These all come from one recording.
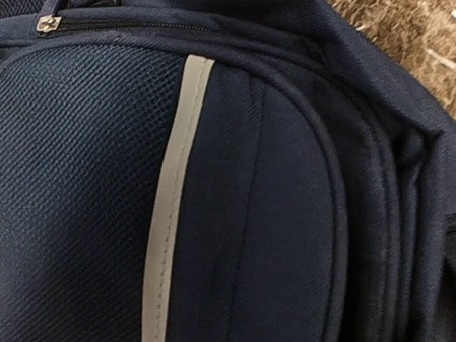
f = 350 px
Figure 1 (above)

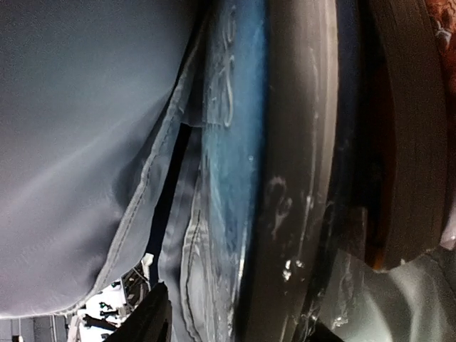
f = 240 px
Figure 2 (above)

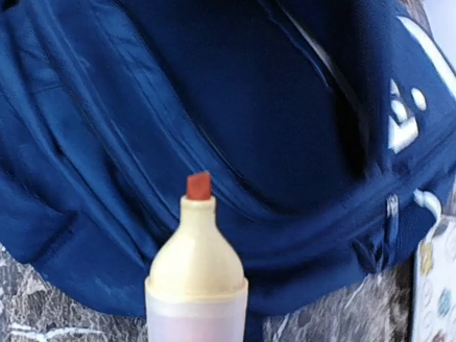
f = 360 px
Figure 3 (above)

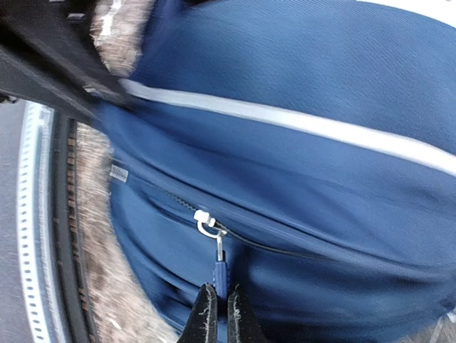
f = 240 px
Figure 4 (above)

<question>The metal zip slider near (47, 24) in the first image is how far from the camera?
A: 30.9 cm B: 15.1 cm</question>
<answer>B: 15.1 cm</answer>
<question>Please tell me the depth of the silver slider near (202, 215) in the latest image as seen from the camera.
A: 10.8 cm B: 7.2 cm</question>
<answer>A: 10.8 cm</answer>
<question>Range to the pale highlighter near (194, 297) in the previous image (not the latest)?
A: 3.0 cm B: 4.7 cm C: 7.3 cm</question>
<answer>C: 7.3 cm</answer>
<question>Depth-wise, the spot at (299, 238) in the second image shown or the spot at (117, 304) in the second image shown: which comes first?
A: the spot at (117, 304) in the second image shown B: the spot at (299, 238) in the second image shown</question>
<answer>B: the spot at (299, 238) in the second image shown</answer>
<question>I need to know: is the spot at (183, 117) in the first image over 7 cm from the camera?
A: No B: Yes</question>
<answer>B: Yes</answer>
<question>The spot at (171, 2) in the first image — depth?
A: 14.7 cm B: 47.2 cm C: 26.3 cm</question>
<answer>A: 14.7 cm</answer>
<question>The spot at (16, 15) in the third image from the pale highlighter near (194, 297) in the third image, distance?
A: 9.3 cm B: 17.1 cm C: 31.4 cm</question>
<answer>B: 17.1 cm</answer>
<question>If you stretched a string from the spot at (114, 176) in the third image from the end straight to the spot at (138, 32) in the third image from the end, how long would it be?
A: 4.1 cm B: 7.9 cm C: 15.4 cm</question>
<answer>B: 7.9 cm</answer>
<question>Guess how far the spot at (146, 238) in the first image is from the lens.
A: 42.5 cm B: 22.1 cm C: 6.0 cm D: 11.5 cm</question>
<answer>D: 11.5 cm</answer>
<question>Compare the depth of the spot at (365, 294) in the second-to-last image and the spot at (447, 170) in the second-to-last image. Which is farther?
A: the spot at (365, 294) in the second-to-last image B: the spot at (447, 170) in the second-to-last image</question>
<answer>A: the spot at (365, 294) in the second-to-last image</answer>
